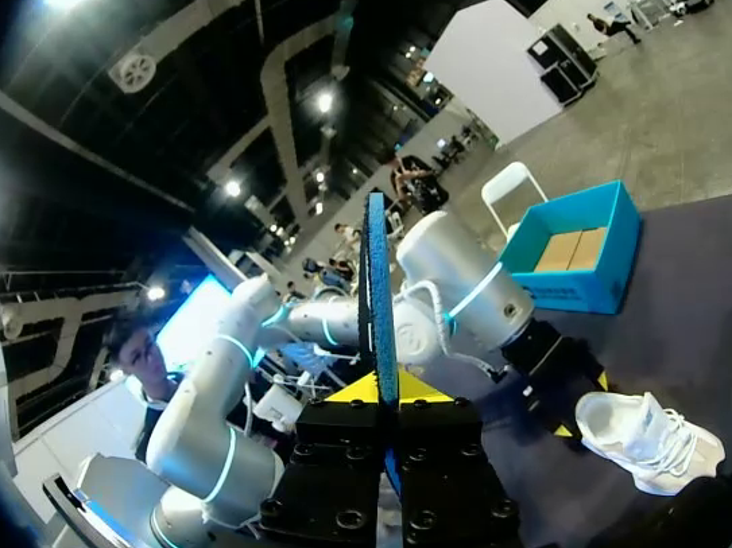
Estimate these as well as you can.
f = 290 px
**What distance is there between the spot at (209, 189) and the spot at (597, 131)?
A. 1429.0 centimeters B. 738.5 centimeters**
B

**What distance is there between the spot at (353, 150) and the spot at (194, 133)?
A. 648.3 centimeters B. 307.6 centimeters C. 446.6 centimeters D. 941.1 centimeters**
C

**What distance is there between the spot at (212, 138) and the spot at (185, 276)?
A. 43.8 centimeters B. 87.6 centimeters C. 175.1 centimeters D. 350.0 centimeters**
D

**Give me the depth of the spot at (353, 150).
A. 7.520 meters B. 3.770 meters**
A

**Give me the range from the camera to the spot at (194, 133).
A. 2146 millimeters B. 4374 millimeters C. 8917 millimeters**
B

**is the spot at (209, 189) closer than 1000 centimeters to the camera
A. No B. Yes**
B

